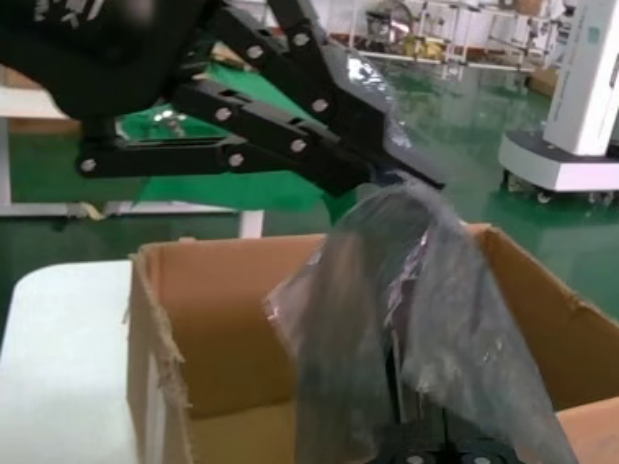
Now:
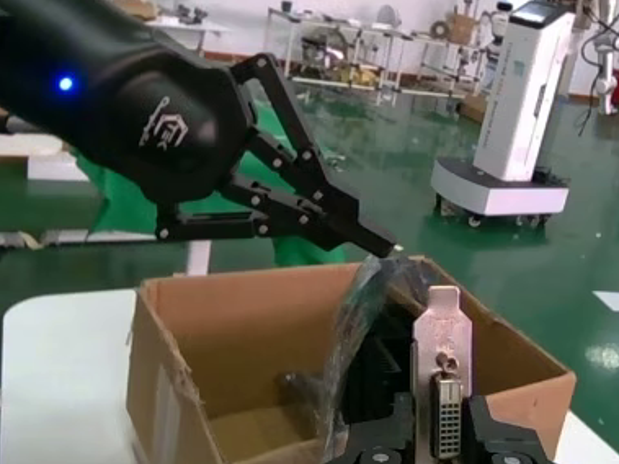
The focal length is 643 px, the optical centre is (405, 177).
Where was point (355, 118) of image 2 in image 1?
[420, 92]
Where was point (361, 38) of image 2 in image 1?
[427, 11]
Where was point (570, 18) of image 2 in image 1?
out of view
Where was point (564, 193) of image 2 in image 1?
out of view
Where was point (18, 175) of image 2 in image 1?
hidden
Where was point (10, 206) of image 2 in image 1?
[75, 177]
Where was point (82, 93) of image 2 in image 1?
out of view
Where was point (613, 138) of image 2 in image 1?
out of view
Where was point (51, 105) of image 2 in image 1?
out of view
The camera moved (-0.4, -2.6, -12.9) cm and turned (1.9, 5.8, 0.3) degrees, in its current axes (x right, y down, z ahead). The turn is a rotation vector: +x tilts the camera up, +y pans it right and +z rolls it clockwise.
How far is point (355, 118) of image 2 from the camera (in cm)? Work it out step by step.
Match in image 1: (420, 92)
Lens distortion: small
Corrected for the turn = (420, 92) rotated by (-1.9, -5.8, -0.3) degrees = (354, 114)
Disparity in y = 114 - 118 = -4 px, too small to triangulate
Estimated depth ≈ 537.0 cm
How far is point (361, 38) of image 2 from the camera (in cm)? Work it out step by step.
Match in image 1: (427, 11)
Lens distortion: small
Corrected for the turn = (427, 11) rotated by (-1.9, -5.8, -0.3) degrees = (361, 33)
Disparity in y = 33 - 38 = -5 px, too small to triangulate
Estimated depth ≈ 685.3 cm
